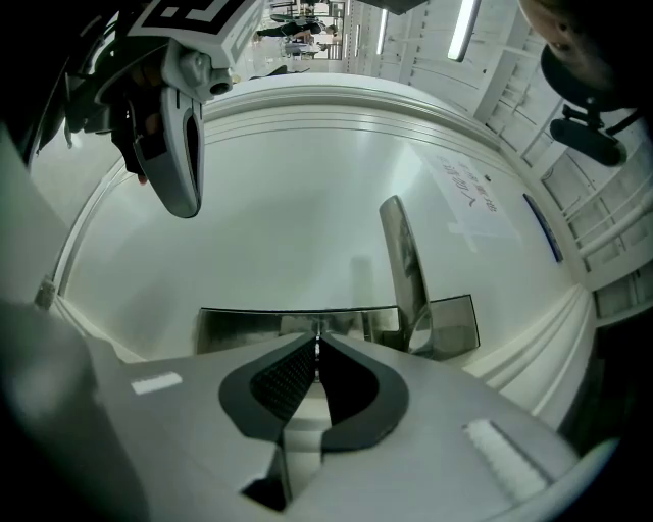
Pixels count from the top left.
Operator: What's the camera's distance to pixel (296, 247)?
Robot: approximately 18.1 centimetres
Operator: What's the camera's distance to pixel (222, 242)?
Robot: approximately 18.2 centimetres
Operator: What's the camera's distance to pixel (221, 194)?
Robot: approximately 22.2 centimetres
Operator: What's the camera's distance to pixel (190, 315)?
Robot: approximately 13.9 centimetres
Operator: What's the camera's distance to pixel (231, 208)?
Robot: approximately 20.8 centimetres
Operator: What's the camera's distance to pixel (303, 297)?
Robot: approximately 15.6 centimetres
